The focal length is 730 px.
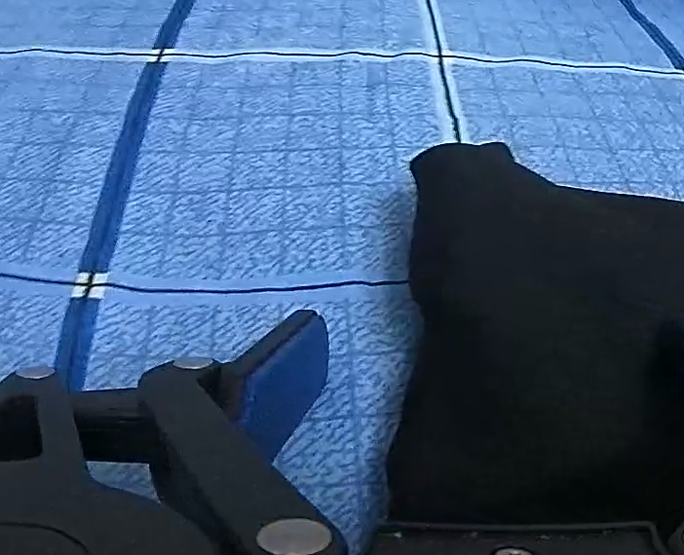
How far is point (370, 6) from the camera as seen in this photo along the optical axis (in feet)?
0.962

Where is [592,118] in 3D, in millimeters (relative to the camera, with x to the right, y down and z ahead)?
(88, -56, 241)

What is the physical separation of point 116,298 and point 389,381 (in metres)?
0.074

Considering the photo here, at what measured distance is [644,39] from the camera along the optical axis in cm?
29.2

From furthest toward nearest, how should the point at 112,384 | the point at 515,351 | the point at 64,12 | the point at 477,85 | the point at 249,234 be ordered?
the point at 64,12, the point at 477,85, the point at 249,234, the point at 112,384, the point at 515,351

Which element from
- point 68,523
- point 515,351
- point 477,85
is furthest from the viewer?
point 477,85

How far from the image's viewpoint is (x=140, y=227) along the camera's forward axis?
20.2 centimetres

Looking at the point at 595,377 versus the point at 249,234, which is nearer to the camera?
the point at 595,377

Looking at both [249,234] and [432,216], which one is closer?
[432,216]

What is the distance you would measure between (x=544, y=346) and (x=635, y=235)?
0.142 feet

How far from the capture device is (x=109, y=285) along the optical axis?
18.6 cm

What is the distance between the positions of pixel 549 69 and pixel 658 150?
0.057m

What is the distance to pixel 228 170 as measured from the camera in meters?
0.219

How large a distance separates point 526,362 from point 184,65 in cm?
17.4

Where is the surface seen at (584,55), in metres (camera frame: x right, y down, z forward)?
(0.097, -0.090, 0.272)

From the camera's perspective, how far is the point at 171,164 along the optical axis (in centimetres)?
22.0

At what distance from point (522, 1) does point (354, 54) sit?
0.335 ft

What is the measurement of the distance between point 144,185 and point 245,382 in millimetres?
117

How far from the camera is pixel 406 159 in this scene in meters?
0.222

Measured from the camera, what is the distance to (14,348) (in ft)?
0.555

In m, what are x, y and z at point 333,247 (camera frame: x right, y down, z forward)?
(-0.002, -0.008, 0.198)

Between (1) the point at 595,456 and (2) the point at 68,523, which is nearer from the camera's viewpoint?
(2) the point at 68,523

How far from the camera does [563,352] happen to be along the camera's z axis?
143mm
